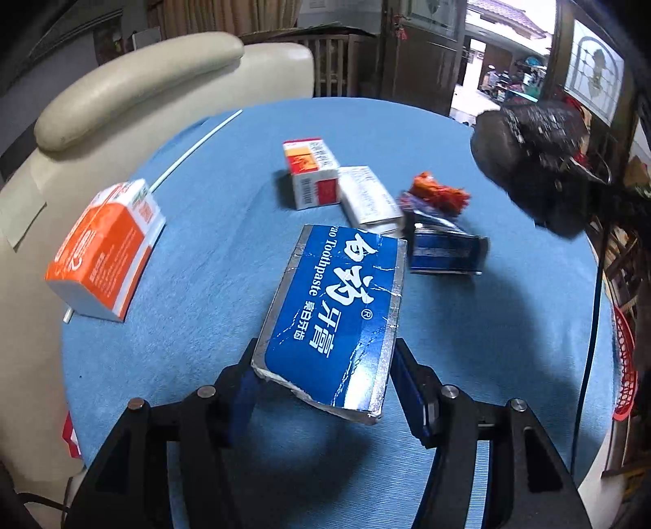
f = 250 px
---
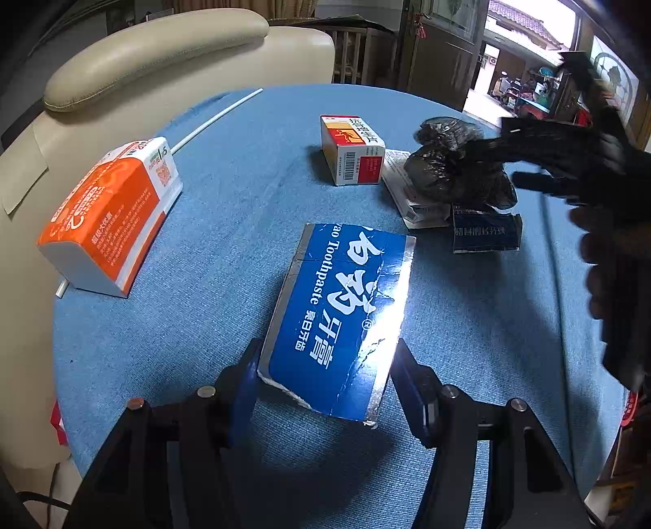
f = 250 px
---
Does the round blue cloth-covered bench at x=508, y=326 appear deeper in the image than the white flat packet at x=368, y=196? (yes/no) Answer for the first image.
No.
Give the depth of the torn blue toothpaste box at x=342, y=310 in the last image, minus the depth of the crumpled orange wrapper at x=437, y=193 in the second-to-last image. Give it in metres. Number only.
-0.151
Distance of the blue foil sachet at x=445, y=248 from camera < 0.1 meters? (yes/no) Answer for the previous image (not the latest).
No.
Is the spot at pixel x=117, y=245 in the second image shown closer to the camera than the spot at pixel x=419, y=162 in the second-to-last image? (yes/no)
Yes.
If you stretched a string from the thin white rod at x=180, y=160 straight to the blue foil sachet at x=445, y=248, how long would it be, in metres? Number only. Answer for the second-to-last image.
0.420
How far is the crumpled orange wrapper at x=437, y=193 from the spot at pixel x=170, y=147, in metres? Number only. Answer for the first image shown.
0.496
